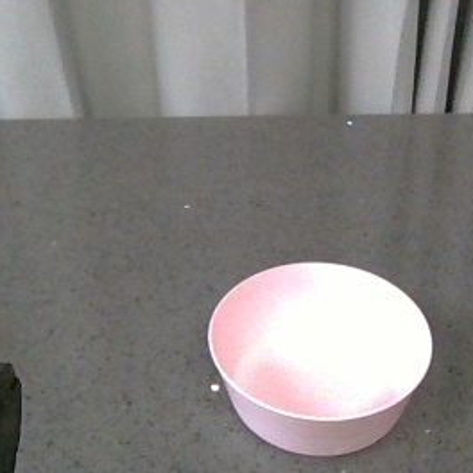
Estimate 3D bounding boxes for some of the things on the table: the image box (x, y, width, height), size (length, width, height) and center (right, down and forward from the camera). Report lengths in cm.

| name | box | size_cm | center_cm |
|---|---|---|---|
| pink bowl | [208, 262, 224, 193] | [11.7, 11.4, 4.2] | [4.7, 7.1, 40.3] |

